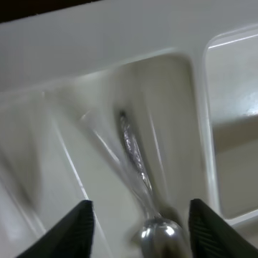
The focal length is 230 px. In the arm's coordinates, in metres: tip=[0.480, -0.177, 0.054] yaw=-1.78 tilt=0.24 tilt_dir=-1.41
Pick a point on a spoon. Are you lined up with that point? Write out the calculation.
Spoon: at (131, 155)
Going straight down, the gripper lands at: (121, 148)
Offset right in the picture ≈ 0.007 m
Offset up in the picture ≈ -0.005 m
Picture right, in the arm's axes = (cos(yaw), sin(yaw)) = (cos(-1.78), sin(-1.78)) = (-0.208, -0.978)
Picture up, in the arm's axes = (-sin(yaw), cos(yaw)) = (0.978, -0.208)
Move = offset right × picture right + offset up × picture up = 0.007 × (-0.208, -0.978) + (-0.005) × (0.978, -0.208) = (-0.006, -0.006) m
Target = tip + move = (0.480, -0.177) + (-0.006, -0.006) = (0.474, -0.183) m
Distance to move = √((-0.006)² + (-0.006)²) = 0.008 m
Lined up (within 0.02 m)? 0.008 < 0.02, so yes
